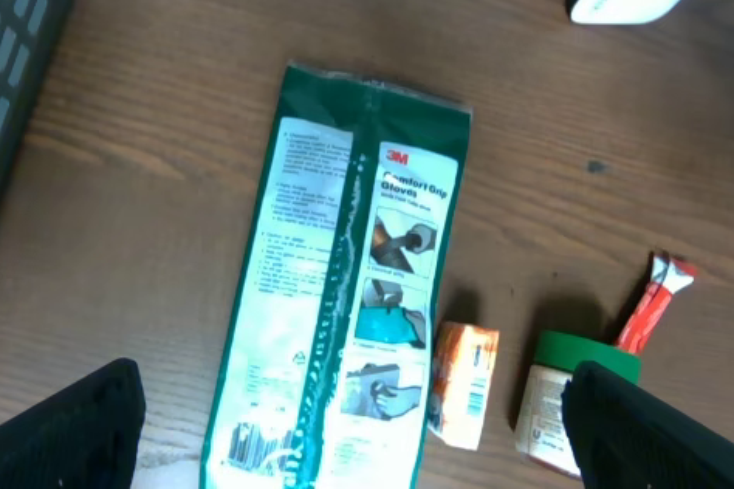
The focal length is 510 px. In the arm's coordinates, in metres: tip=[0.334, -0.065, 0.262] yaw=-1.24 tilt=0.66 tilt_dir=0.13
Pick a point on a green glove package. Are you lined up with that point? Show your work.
Green glove package: at (318, 420)
Where the gripper would land if lowered straight down: (292, 330)
Gap right in the picture ≈ 0.018 m
Gap up in the picture ≈ -0.054 m
Picture right, in the arm's axes = (cos(yaw), sin(yaw)) = (cos(-1.24), sin(-1.24)) = (0.325, -0.946)
Picture up, in the arm's axes = (-sin(yaw), cos(yaw)) = (0.946, 0.325)
Move = gap right * picture right + gap up * picture up = 0.018 * (0.325, -0.946) + (-0.054) * (0.946, 0.325) = (-0.045, -0.035) m
Goal = tip + move = (0.334, -0.065) + (-0.045, -0.035) = (0.289, -0.100) m
Distance to move = sqrt((-0.045)^2 + (-0.035)^2) = 0.057 m
Lined up (within 0.02 m)? 0.057 >= 0.02, so no
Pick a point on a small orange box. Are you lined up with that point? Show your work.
Small orange box: at (465, 341)
Where the gripper would land if lowered straight down: (292, 330)
Gap right in the picture ≈ 0.110 m
Gap up in the picture ≈ -0.005 m
Picture right, in the arm's axes = (cos(yaw), sin(yaw)) = (cos(-1.24), sin(-1.24)) = (0.325, -0.946)
Picture up, in the arm's axes = (-sin(yaw), cos(yaw)) = (0.946, 0.325)
Move = gap right * picture right + gap up * picture up = 0.110 * (0.325, -0.946) + (-0.005) * (0.946, 0.325) = (0.031, -0.106) m
Goal = tip + move = (0.334, -0.065) + (0.031, -0.106) = (0.365, -0.171) m
Distance to move = sqrt(0.031^2 + (-0.106)^2) = 0.110 m
Lined up (within 0.02 m)? 0.110 >= 0.02, so no
